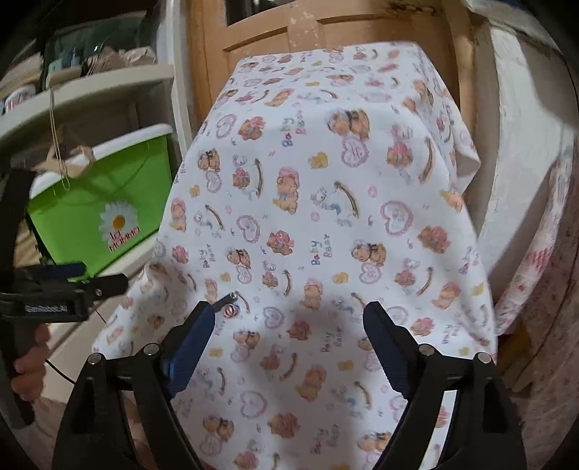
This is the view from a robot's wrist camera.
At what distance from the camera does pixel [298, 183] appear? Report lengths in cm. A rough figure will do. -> It's about 21 cm away.
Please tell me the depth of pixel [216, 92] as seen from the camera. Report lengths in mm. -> Maybe 561 mm.
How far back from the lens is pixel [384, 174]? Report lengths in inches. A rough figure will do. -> Somewhere near 7 in.
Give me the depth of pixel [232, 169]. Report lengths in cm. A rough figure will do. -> Roughly 24 cm from the viewpoint.
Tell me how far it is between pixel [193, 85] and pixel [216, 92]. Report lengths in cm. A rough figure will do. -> Approximately 9 cm.
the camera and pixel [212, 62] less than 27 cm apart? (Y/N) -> N
